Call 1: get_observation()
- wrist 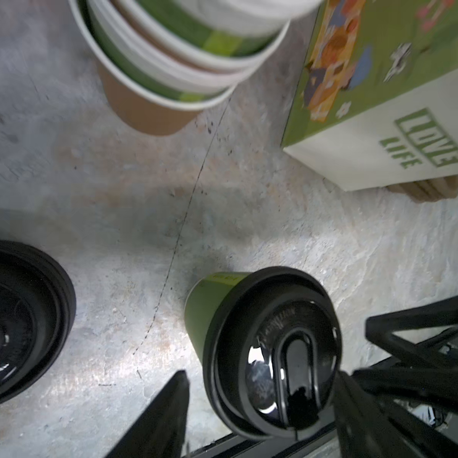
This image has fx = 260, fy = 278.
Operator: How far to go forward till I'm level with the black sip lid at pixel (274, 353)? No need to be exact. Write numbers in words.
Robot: Three centimetres
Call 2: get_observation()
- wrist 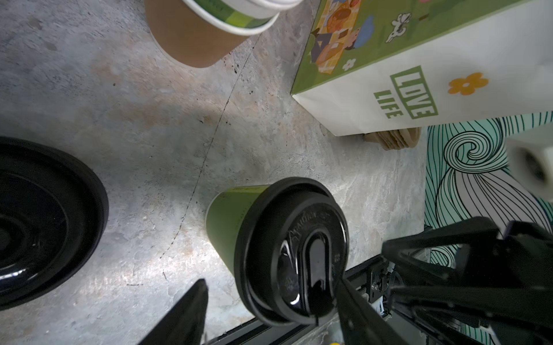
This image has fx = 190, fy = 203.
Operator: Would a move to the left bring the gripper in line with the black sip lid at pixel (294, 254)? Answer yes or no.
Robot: No
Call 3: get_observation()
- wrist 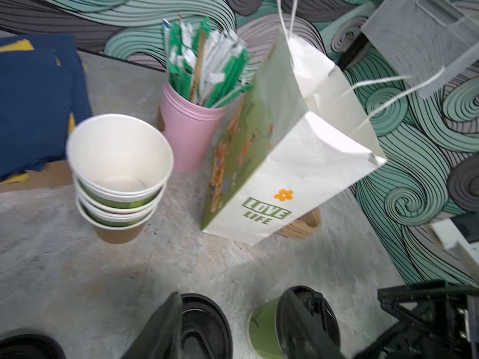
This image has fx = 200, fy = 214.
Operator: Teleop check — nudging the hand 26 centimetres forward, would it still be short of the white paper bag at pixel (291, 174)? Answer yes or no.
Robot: No
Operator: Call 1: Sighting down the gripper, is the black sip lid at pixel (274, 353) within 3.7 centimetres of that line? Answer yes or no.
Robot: Yes
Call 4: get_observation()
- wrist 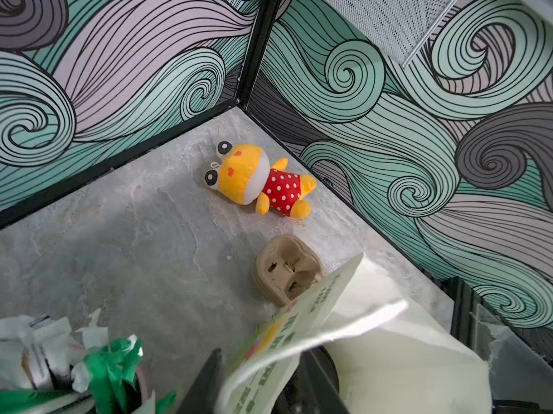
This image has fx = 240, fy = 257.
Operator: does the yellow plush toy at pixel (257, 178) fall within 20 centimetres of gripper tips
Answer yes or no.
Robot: No
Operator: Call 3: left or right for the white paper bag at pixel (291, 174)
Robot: Right
